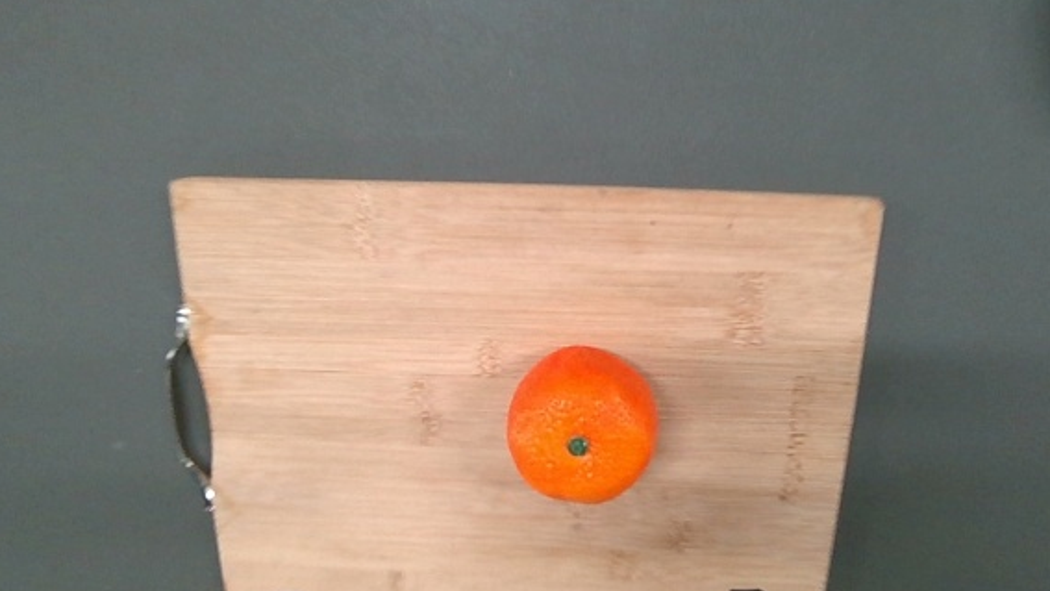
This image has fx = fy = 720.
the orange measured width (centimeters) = 6.5
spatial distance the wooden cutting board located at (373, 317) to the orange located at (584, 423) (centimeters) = 12.3
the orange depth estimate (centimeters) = 30.3
